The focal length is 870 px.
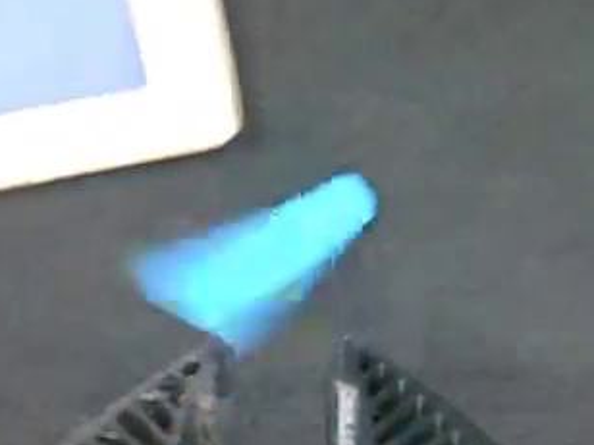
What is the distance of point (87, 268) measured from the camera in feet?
0.51

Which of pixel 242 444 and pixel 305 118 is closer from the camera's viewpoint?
pixel 305 118

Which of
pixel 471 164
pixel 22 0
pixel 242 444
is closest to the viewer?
pixel 22 0

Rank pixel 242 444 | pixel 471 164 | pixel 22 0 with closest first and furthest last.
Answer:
pixel 22 0 → pixel 471 164 → pixel 242 444

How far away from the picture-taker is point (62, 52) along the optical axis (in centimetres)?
13.0

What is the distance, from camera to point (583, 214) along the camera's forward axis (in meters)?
0.15

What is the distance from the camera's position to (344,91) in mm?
142

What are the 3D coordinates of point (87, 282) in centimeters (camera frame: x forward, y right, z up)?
(15.6, -3.7, -1.1)

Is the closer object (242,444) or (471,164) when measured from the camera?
(471,164)

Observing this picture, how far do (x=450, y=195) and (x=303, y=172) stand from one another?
0.083ft

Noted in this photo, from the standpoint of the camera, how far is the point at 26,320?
159 mm

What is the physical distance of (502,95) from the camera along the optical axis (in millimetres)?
143

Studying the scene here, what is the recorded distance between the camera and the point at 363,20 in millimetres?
137

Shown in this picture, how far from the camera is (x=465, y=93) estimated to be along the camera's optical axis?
14.2 centimetres

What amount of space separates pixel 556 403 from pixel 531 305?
0.02m

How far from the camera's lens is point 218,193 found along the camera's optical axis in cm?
14.9

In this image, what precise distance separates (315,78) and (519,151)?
0.04 m

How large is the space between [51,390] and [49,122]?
0.188ft

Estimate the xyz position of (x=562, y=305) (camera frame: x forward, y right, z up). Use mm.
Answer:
(160, 48, -15)

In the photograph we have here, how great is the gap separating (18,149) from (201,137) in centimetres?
2.9

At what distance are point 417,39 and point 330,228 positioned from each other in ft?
0.11

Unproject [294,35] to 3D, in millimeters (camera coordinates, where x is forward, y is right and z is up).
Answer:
(138, 0, 29)
